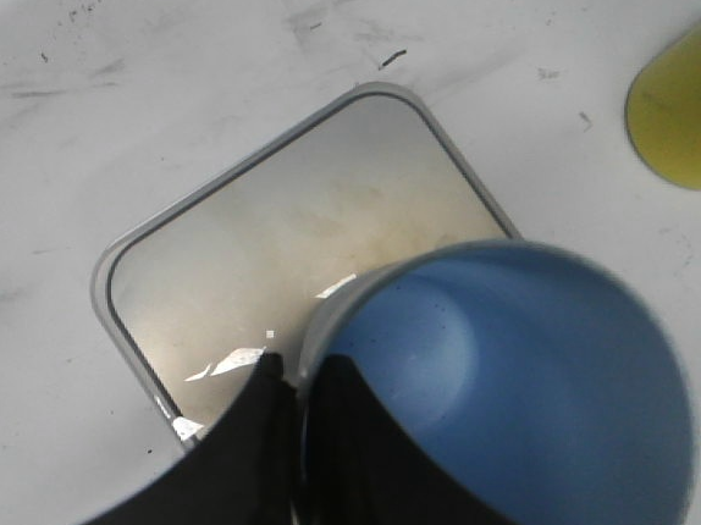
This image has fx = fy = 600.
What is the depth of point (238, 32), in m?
0.263
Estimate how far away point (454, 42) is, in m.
0.264
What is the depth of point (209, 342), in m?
0.209
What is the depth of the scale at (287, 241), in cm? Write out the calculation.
True size ≈ 14.1 cm
Edges: (126, 360), (456, 149)
Apparent size = √((456 − 126)² + (360 − 149)²) = 392 px
Distance from the camera = focal length × true size / apparent size = 600 × 14.1 / 392 = 21.6 cm
